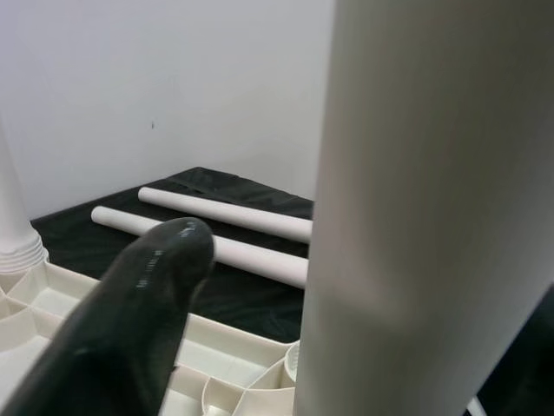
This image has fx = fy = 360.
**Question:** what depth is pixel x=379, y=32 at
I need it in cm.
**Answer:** 4.3 cm.

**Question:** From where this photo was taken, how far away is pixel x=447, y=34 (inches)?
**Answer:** 1.5 in.

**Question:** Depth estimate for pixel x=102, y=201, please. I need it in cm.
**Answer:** 60.1 cm.

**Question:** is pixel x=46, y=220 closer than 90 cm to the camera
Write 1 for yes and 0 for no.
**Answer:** 1

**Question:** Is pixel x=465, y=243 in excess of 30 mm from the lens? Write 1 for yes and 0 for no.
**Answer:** 1

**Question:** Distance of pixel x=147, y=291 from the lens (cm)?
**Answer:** 6.7 cm.

